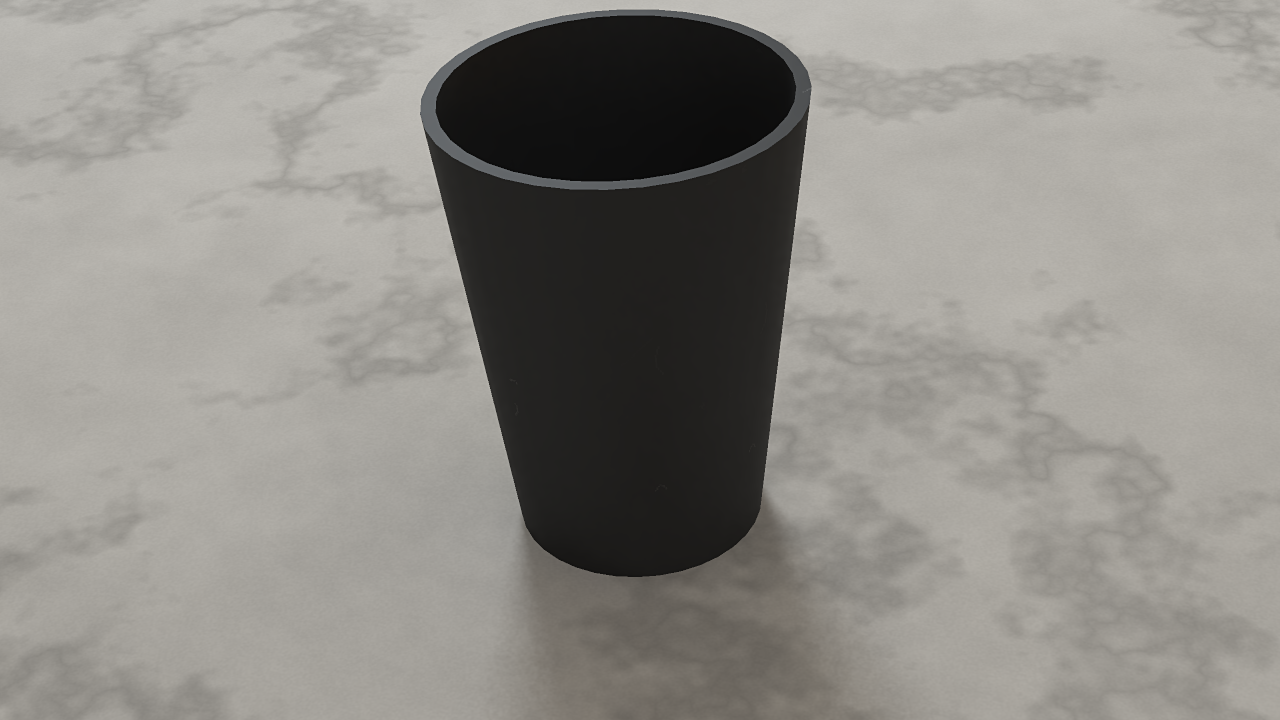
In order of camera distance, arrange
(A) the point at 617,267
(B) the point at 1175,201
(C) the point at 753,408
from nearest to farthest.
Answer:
(A) the point at 617,267 < (C) the point at 753,408 < (B) the point at 1175,201

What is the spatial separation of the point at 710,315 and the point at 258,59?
0.305m

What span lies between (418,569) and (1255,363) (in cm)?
20.5

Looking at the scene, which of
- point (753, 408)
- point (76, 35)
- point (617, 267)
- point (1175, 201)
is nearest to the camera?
point (617, 267)

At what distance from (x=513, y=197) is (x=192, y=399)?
0.507ft

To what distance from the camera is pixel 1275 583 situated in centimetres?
42.5

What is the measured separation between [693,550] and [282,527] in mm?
93

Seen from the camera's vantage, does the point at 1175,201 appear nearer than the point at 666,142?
No

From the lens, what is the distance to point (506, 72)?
428 mm

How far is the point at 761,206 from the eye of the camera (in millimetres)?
388

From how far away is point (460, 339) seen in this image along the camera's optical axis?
516 millimetres

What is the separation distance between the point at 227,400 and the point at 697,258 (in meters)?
0.162

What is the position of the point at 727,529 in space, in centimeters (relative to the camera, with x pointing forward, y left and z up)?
(43.8, -1.9, -3.6)

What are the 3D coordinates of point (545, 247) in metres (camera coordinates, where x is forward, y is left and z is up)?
(0.383, 0.018, 0.021)

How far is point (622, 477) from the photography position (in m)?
0.418

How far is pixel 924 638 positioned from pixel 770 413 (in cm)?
5.7

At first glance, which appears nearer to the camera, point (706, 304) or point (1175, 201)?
point (706, 304)

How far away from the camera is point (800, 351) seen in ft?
1.654

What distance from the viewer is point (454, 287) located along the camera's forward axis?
21.13 inches

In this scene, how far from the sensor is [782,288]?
41.3 cm

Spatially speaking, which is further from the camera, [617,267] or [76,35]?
[76,35]

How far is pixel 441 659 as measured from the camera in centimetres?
41.9

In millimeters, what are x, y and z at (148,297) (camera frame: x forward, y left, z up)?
(540, 129, 16)
